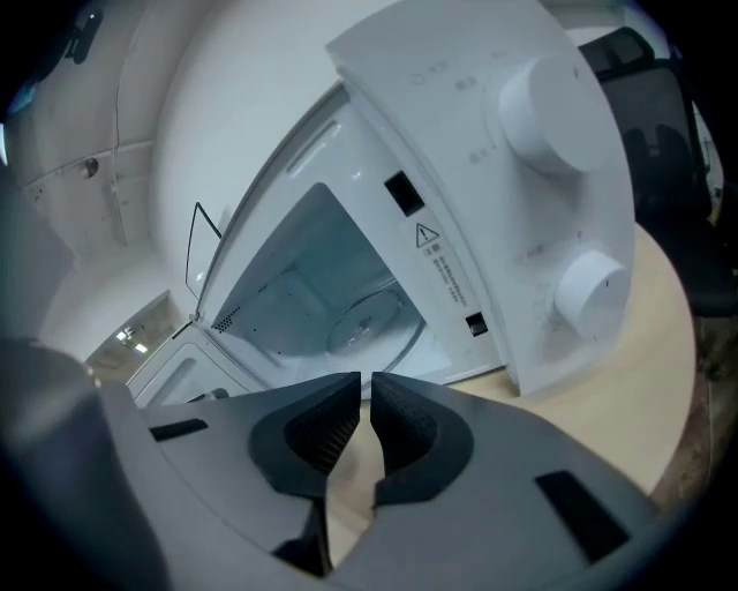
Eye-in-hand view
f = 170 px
Is the camera closer to the round plate at pixel (366, 322) than to the surface at (520, 279)? (Y/N) -> N
Is the surface at (323, 319) farther from the camera than the surface at (483, 357)? (Y/N) -> Y
Give the 3D distance separating the surface at (356, 323) and the surface at (323, 319). -> 136mm
